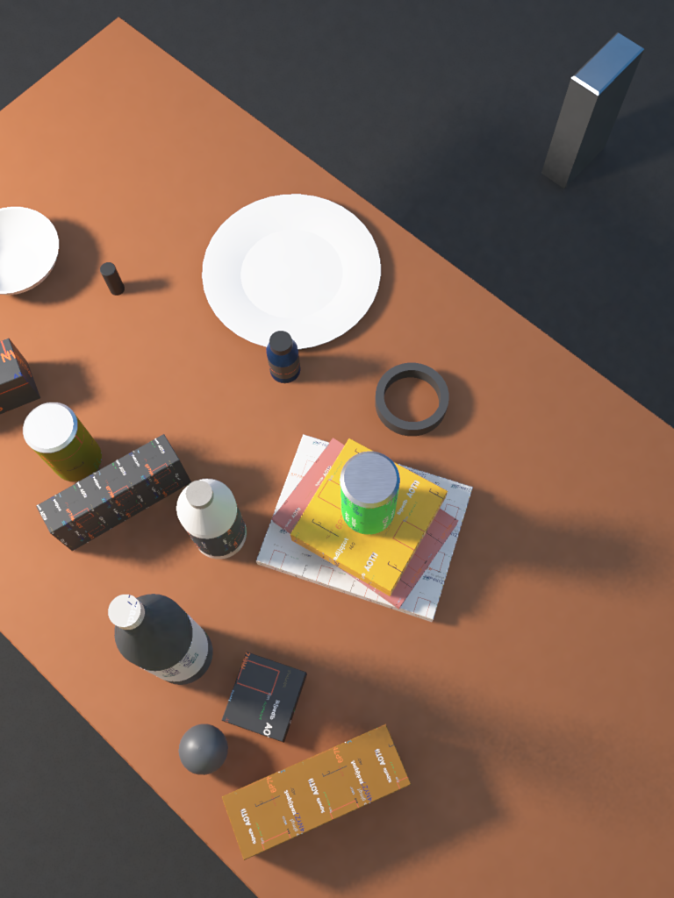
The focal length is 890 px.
Input: Report the point-to-point distance between the box at (264, 696) and the plate at (291, 270).
Output: Around 0.60 m
Input: Give an estimate of the distance between the surface at (333, 166) and the surface at (482, 298).
Output: Around 1.03 m
Input: Which object has the greater depth, the box at (264, 696) or the plate at (291, 270)?
Output: The plate
Input: Check whether the surface at (333, 166) lies at a greater depth than the surface at (372, 774). (yes/no)
Output: Yes
Input: Could you estimate how far the surface at (291, 215) is from the camera?
Output: Around 1.31 m
Input: What is the distance between the camera and the surface at (261, 720)?
Output: Around 1.05 m
Input: What's the range from the camera to the surface at (482, 298)?
Output: Around 1.27 m
